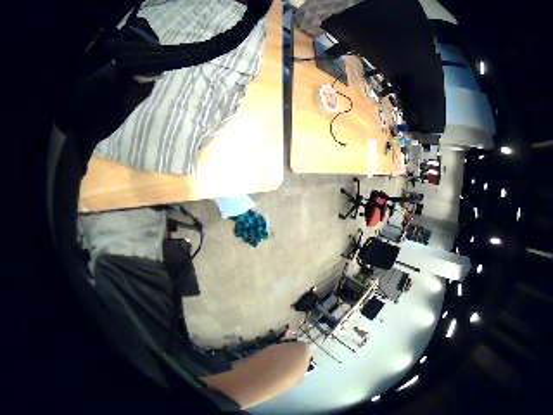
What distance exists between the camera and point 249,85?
0.789ft

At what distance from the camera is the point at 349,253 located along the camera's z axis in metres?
2.61

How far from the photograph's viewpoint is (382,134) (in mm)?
779

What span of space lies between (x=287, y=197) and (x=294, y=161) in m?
1.02

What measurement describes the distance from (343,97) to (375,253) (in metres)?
2.59

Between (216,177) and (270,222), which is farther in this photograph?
(270,222)

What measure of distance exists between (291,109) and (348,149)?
33.1 centimetres

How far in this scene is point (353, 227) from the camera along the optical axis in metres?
2.42

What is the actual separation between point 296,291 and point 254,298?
77.4 cm

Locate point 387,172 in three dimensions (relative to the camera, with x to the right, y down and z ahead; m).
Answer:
(0.940, -0.147, 0.947)

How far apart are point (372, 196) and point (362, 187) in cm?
82.6

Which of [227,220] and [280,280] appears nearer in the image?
[227,220]

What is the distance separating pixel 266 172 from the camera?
11.70 inches

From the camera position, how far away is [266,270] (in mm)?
1414

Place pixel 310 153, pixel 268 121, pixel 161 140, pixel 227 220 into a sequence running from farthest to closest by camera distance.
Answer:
pixel 227 220, pixel 310 153, pixel 268 121, pixel 161 140

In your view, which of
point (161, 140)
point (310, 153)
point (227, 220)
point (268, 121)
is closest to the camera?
point (161, 140)

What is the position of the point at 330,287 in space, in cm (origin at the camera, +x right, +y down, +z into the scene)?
(122.1, 234.6, 256.7)

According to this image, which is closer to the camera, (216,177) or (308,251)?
(216,177)

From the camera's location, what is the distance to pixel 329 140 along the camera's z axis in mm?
463

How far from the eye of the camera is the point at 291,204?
1.44 metres

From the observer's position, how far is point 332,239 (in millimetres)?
2049

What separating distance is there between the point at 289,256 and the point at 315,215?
0.63 m

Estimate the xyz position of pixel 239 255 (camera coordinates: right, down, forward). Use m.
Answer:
(-0.393, 0.652, 1.201)
